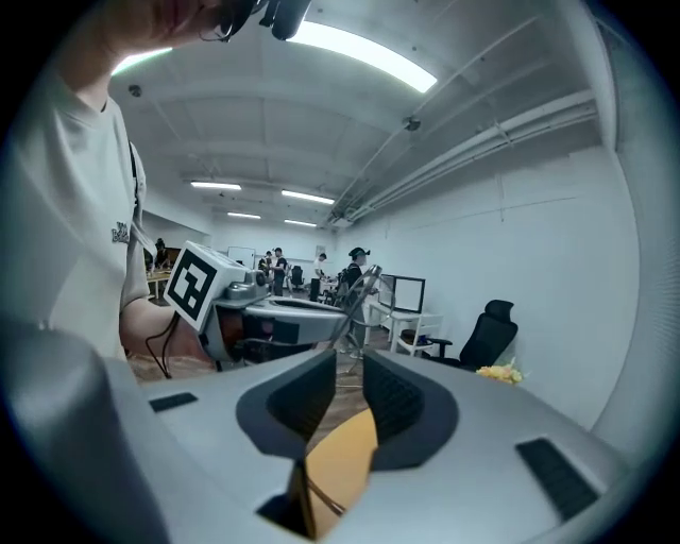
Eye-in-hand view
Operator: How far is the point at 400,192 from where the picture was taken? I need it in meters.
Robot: ~2.575 meters
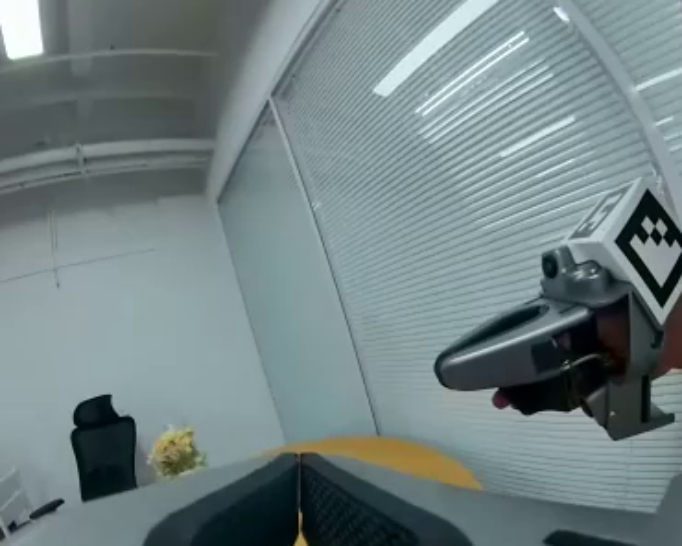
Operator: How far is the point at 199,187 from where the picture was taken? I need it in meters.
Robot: ~2.364 meters
